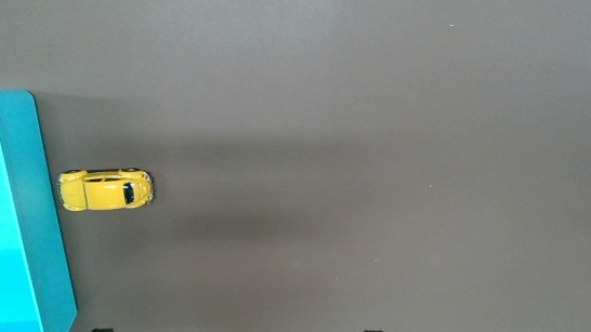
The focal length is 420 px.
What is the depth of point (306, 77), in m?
0.488
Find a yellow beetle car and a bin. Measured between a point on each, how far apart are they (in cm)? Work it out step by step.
Yellow beetle car: at (105, 190), depth ≈ 48.4 cm
Bin: at (39, 241), depth ≈ 46.3 cm
Offset across the image ≈ 8.7 cm
Depth offset = 48.4 - 46.3 = 2.1 cm
Distance = √(offset across the image² + depth offset²) = √(8.7² + 2.1²) = 8.9 cm
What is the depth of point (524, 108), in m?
0.512
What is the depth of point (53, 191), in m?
0.515
